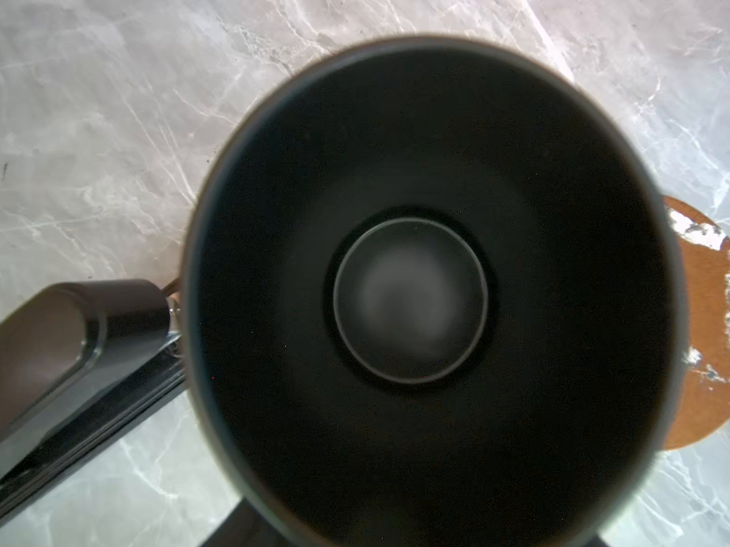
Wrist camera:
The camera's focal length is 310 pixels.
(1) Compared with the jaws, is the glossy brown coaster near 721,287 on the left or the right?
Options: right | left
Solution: right
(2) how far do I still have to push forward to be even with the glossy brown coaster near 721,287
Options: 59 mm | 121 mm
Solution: 59 mm
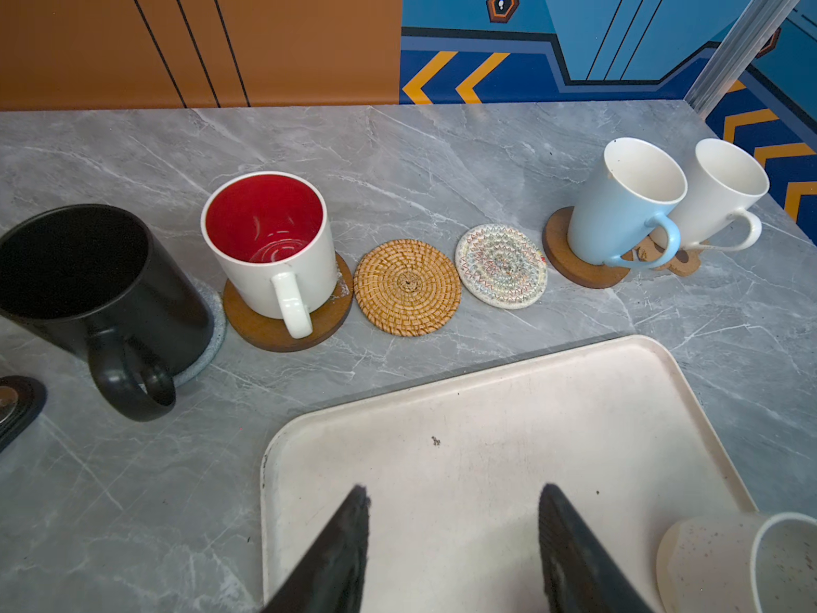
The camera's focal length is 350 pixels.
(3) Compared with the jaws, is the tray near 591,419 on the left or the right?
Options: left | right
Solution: right
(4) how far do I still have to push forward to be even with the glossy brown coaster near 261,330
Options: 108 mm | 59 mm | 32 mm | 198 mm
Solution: 198 mm
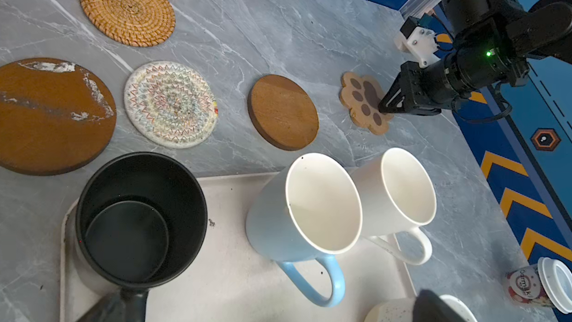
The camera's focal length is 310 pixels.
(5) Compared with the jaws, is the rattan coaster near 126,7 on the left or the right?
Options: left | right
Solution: left
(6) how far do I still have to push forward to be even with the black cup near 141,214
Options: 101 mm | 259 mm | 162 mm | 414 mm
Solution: 162 mm
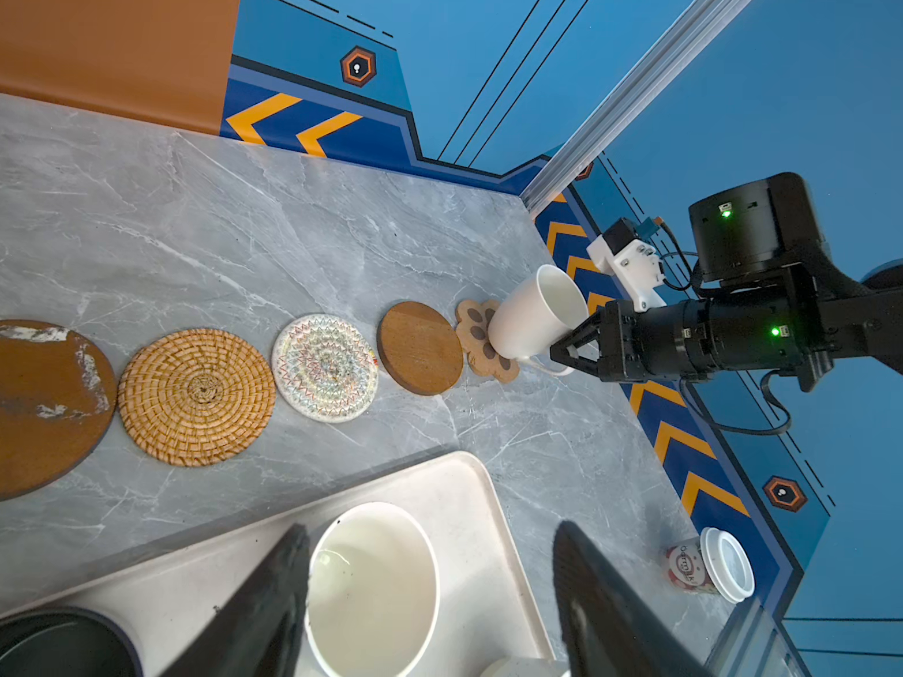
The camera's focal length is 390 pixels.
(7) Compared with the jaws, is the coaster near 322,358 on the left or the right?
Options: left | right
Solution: left
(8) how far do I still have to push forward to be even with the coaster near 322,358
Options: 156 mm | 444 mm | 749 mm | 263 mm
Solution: 263 mm
